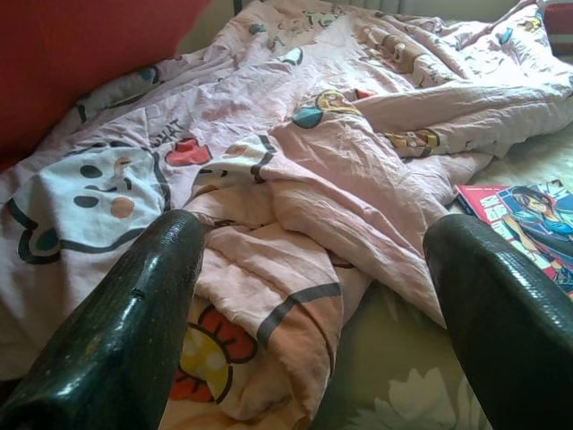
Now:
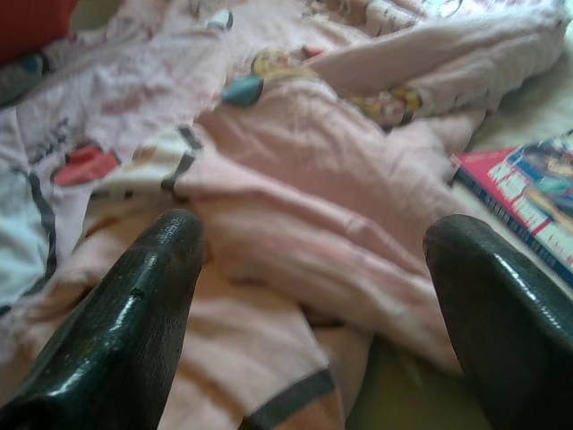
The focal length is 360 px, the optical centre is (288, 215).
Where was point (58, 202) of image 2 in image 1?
[169, 175]
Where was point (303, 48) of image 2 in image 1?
[356, 91]
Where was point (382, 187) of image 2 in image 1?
[391, 191]
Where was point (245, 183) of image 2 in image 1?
[304, 175]
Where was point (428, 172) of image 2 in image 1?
[424, 187]
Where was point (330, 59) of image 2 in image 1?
[374, 102]
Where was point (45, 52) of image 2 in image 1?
[157, 67]
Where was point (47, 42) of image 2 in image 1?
[159, 60]
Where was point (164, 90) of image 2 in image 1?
[245, 107]
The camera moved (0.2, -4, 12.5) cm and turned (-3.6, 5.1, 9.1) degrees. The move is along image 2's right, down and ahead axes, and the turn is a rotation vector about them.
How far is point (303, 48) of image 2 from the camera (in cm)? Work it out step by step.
Match in image 1: (356, 91)
Lens distortion: small
Without the rotation = (356, 91) rotated by (3.6, -5.1, -9.1) degrees = (302, 60)
Shift in y = 60 − 48 = 12 px
Pixels from centre = 60 − 215 = -155 px
Depth = (focal length × move down − pixels from centre × move ahead) / shift = (360 × (-4) − (-155) × 12.5) / 12 = (-1440 − (-1937.5)) / 12 = 497.5 / 12 = 41.5 cm
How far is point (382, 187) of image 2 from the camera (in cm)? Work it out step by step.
Match in image 1: (391, 191)
Lens distortion: small
Without the rotation = (391, 191) rotated by (3.6, -5.1, -9.1) degrees = (351, 156)
Shift in x = 351 − 382 = -31 px
Pixels from centre = 351 − 288 = 63 px
Depth = (focal length × move right − pixels from centre × move ahead) / shift = (360 × 0.2 − 63 × 12.5) / (-31) = (72 − 787.5) / (-31) = -715.5 / (-31) = 23.1 cm
